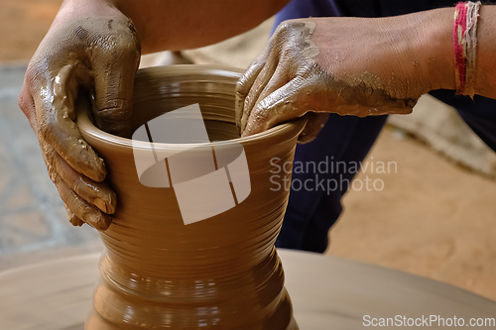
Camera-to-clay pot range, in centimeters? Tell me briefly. Roughly 63.0 cm from the viewpoint.
